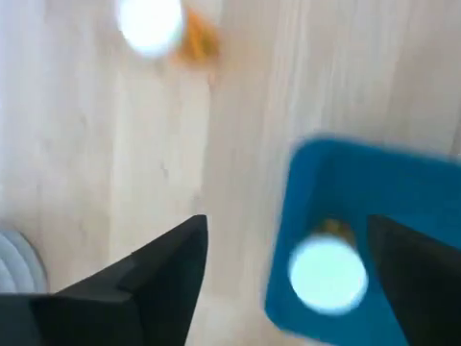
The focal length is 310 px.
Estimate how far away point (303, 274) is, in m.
0.182
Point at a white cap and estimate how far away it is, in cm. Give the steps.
Pixel: (327, 274)
Edges: (308, 237), (346, 312)
Size in pixels = sqrt((346 - 308)**2 + (312 - 237)**2) = 84 px
Physical size ~ 4.8 cm
Distance from the camera = focal length * physical size / size in pixels = 310 * 4.8 / 84 = 17.7 cm
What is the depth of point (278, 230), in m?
0.255
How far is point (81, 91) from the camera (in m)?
0.281
